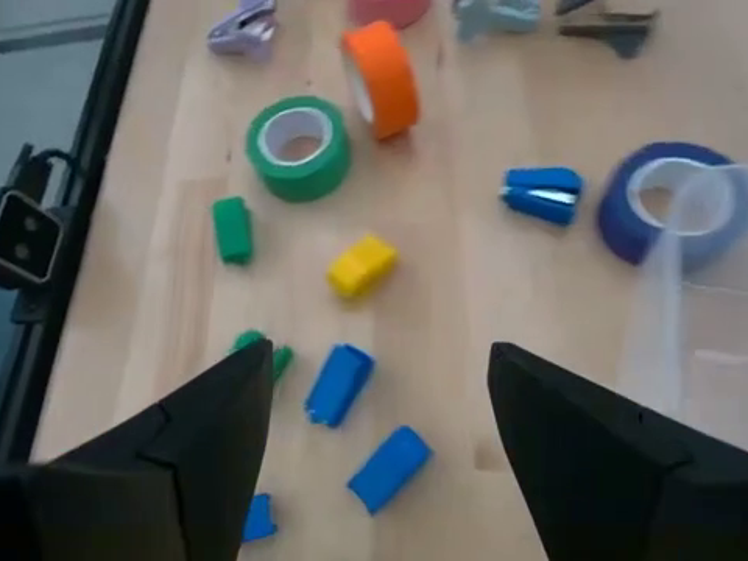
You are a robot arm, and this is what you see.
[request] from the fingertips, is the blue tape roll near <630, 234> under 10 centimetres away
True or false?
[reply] false
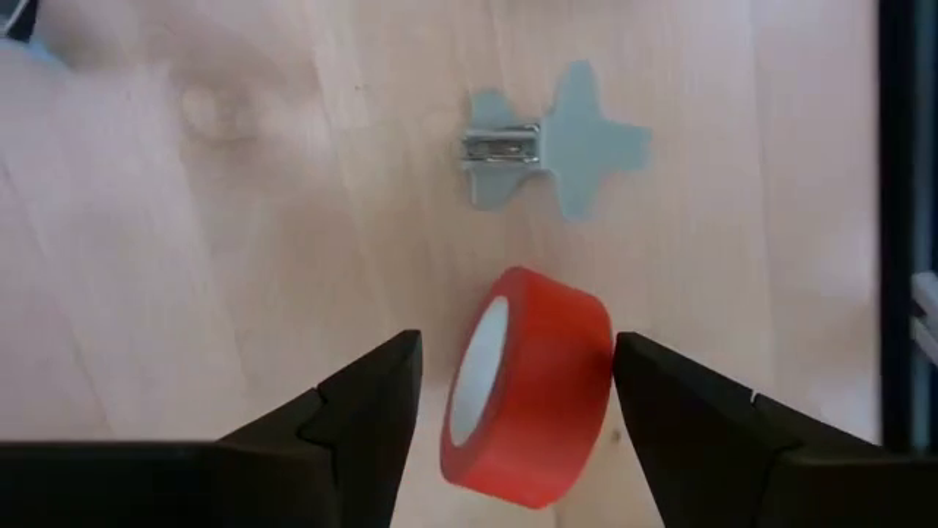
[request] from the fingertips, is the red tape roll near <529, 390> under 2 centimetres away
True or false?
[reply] true
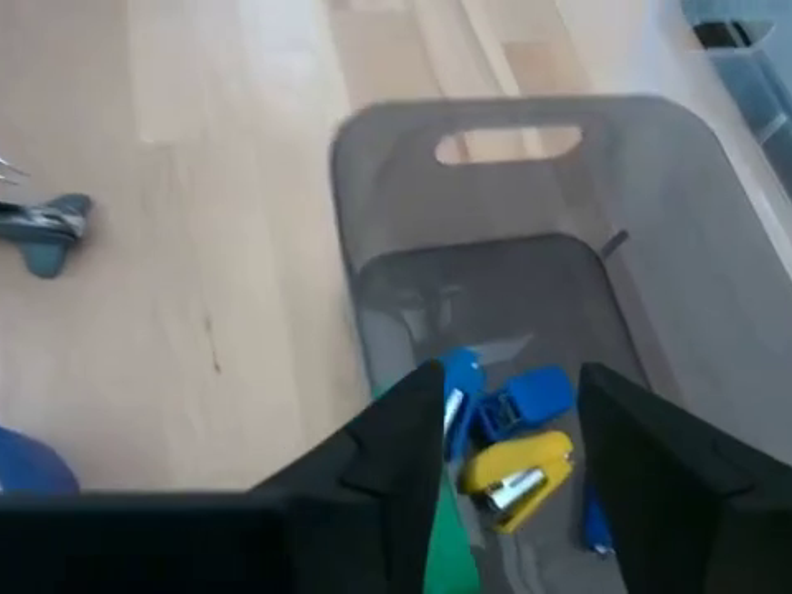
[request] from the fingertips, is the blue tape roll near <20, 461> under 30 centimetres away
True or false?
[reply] true
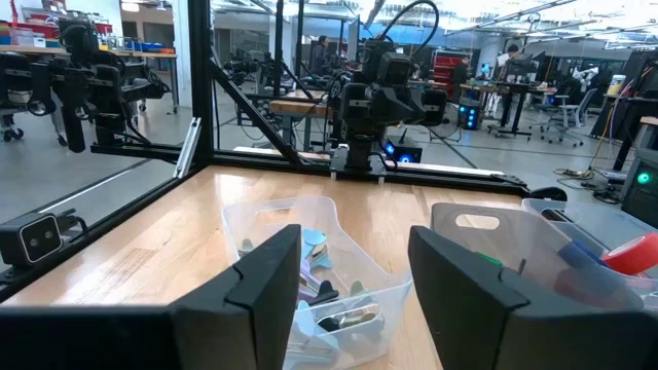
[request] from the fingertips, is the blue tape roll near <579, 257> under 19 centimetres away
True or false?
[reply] false
